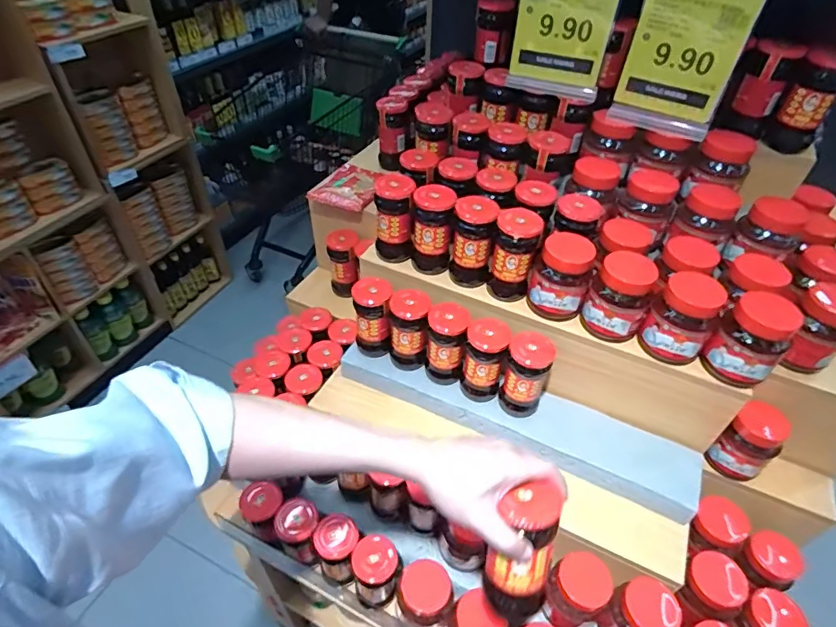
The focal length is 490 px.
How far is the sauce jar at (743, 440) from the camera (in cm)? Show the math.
Edge pixels: (778, 409), (723, 476)
Physical size: about 13.4 cm
Apparent size = sqrt((778 - 723)^2 + (476 - 409)^2) = 87 px
Depth = focal length * physical size / apparent size = 490 * 13.4 / 87 = 75.5 cm
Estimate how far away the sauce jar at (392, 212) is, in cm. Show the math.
Edge pixels: (396, 172), (389, 262)
Physical size: about 15.2 cm
Apparent size = sqrt((396 - 389)^2 + (262 - 172)^2) = 90 px
Depth = focal length * physical size / apparent size = 490 * 15.2 / 90 = 82.8 cm
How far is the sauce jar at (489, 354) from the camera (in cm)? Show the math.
Edge pixels: (493, 317), (472, 400)
Physical size: about 13.8 cm
Apparent size = sqrt((493 - 472)^2 + (400 - 317)^2) = 86 px
Depth = focal length * physical size / apparent size = 490 * 13.8 / 86 = 78.6 cm
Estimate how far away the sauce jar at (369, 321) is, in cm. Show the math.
Edge pixels: (374, 277), (369, 355)
Physical size: about 13.8 cm
Apparent size = sqrt((374 - 369)^2 + (355 - 277)^2) = 78 px
Depth = focal length * physical size / apparent size = 490 * 13.8 / 78 = 86.7 cm
